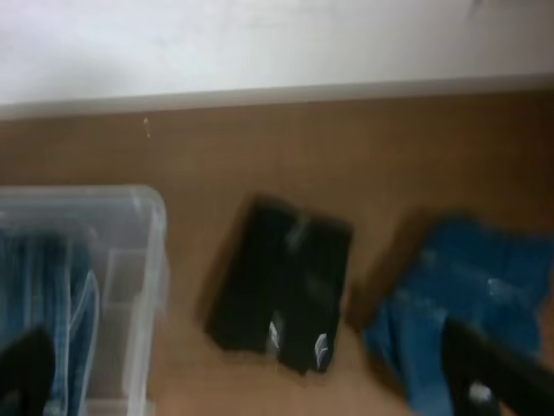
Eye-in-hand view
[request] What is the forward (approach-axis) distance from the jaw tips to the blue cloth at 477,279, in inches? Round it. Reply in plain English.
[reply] To be level with the blue cloth at 477,279, the gripper must still advance 10 inches.
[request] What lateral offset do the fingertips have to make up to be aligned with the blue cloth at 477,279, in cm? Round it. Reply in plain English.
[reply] With respect to the gripper tips, the lateral displacement of the blue cloth at 477,279 is 26 centimetres right.
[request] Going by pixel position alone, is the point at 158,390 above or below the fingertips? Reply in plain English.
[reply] The point at 158,390 appears below the fingertips in the photo.
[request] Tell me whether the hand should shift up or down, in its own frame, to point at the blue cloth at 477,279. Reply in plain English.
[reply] In the gripper's frame, pointing straight at the blue cloth at 477,279 requires the gripper to move down.
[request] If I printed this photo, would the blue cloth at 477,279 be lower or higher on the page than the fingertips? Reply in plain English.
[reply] The blue cloth at 477,279 is higher in the photo.
